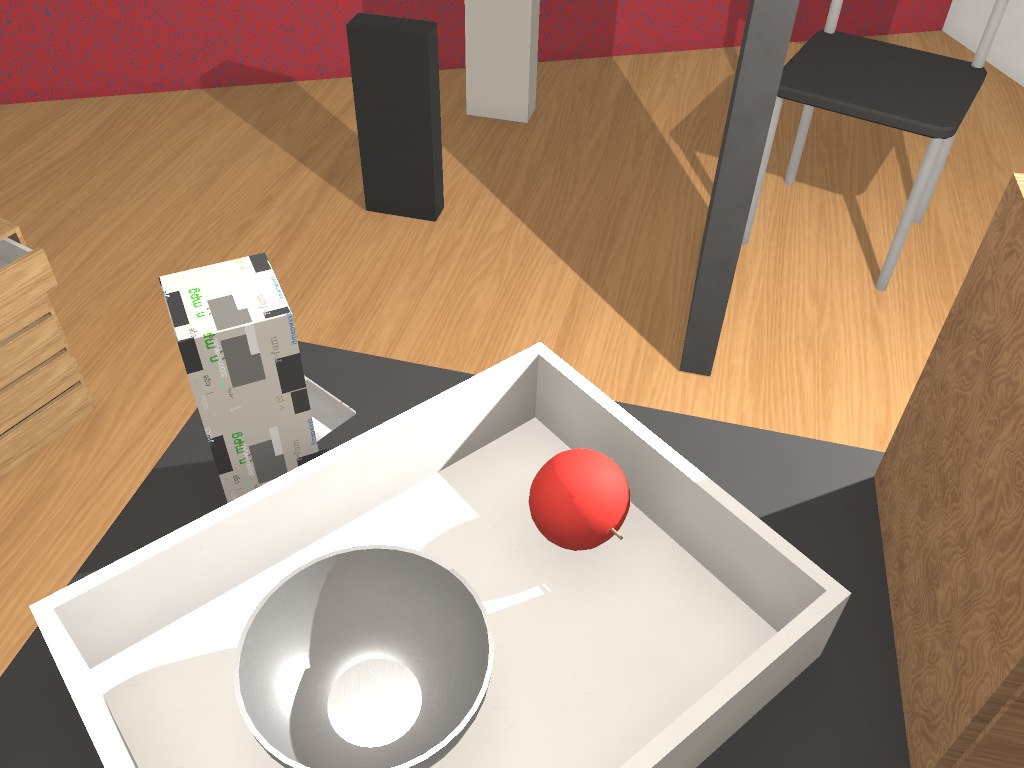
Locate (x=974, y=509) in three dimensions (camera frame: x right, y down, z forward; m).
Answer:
(0.266, 0.072, 0.511)

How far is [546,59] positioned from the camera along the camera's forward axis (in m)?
3.290

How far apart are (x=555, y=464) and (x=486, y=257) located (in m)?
1.804

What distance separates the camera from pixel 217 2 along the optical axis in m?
2.900

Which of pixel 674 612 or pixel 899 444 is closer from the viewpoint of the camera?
pixel 674 612

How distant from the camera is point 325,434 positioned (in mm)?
740

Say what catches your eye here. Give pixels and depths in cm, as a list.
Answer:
- box (243, 369): 56.3 cm

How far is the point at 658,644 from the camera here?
0.602m

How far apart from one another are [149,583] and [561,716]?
10.92 inches

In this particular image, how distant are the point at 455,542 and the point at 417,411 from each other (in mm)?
101

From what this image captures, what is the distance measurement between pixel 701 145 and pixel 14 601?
2.278 meters

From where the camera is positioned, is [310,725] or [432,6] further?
[432,6]

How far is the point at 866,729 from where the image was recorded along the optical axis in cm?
56.5

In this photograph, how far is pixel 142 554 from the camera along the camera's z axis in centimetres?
56.1

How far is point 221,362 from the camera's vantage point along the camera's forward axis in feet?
1.810

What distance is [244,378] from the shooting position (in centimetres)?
56.7

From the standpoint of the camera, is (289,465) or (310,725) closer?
(310,725)

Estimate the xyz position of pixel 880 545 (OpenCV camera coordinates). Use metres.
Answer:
(0.278, 0.122, 0.670)
